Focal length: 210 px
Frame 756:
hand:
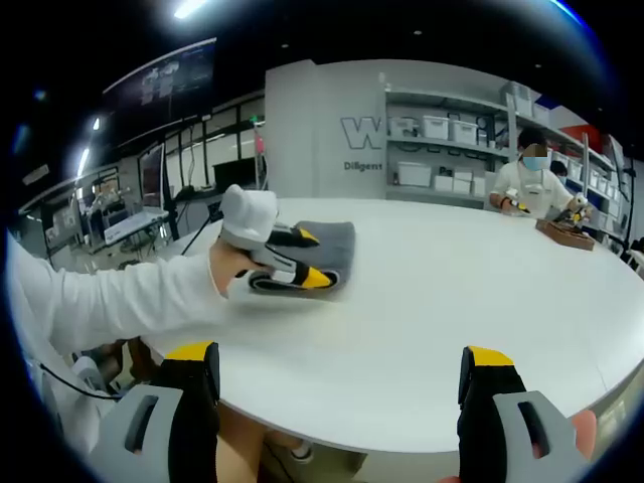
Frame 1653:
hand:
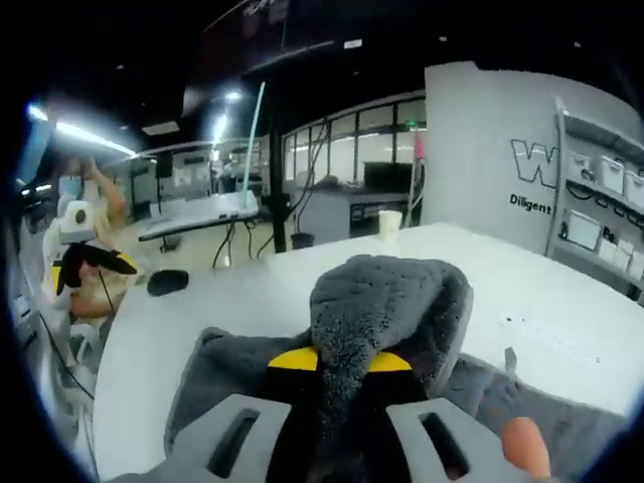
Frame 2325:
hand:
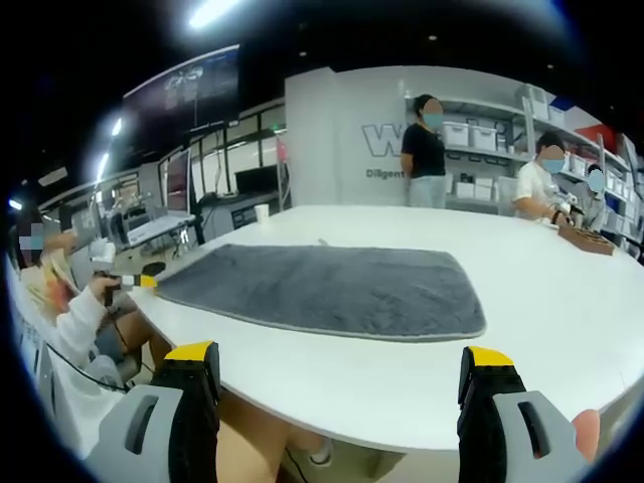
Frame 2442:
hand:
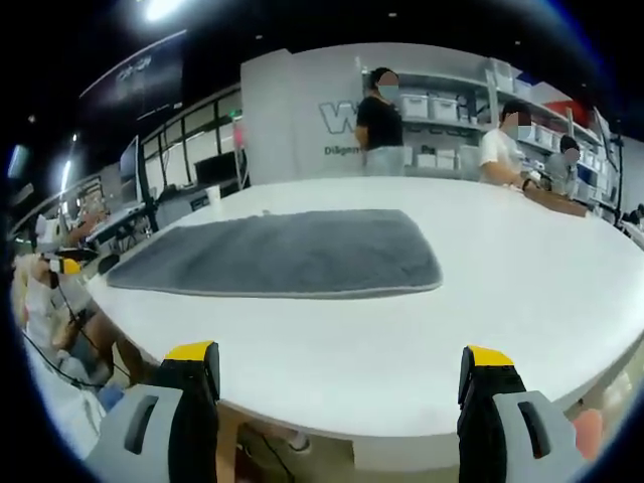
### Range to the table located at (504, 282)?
22.2 centimetres

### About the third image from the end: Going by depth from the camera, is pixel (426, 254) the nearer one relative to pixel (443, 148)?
yes

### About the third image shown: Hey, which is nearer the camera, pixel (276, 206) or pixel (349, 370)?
pixel (349, 370)

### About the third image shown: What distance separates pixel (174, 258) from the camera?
62.4 centimetres

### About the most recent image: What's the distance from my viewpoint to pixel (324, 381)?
14.7 centimetres

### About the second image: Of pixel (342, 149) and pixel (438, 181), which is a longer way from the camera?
pixel (342, 149)

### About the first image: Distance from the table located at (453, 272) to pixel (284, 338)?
37.1 centimetres

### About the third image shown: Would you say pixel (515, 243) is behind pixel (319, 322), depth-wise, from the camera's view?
yes

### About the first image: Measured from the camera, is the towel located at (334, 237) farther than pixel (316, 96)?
no

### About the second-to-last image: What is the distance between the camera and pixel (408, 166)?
150.7 centimetres

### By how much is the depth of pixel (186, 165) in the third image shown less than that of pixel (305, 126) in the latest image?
195.0 centimetres

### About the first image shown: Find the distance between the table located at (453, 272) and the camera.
41.6 centimetres

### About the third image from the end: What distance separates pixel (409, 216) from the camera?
255.5 centimetres

